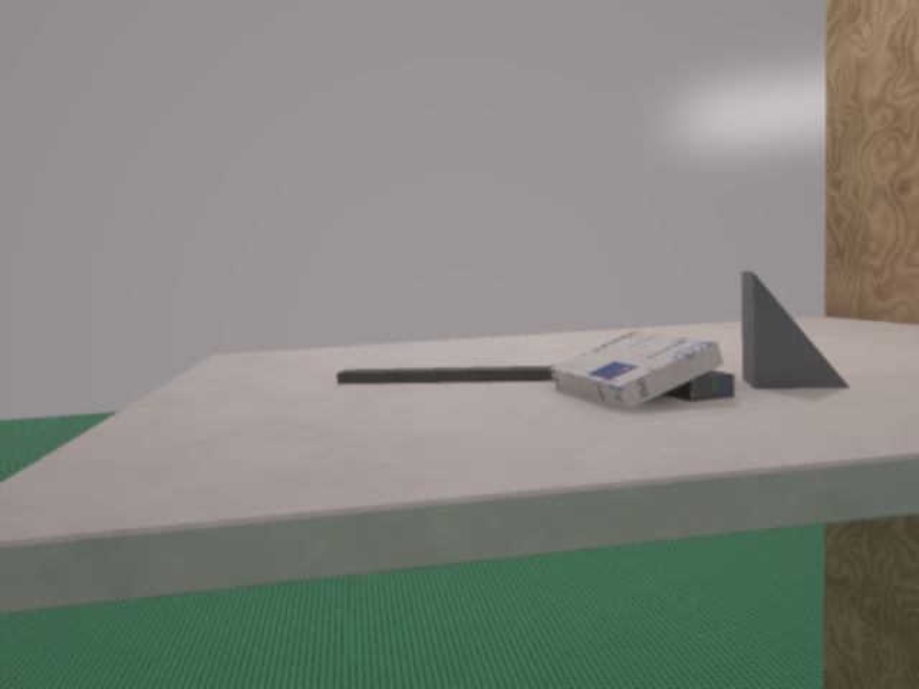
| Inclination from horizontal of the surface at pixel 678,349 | 17 deg |
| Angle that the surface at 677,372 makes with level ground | 90 deg |
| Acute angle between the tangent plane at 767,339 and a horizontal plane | 90 deg |
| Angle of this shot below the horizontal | 6 deg |
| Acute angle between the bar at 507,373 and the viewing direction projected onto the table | 77 deg |
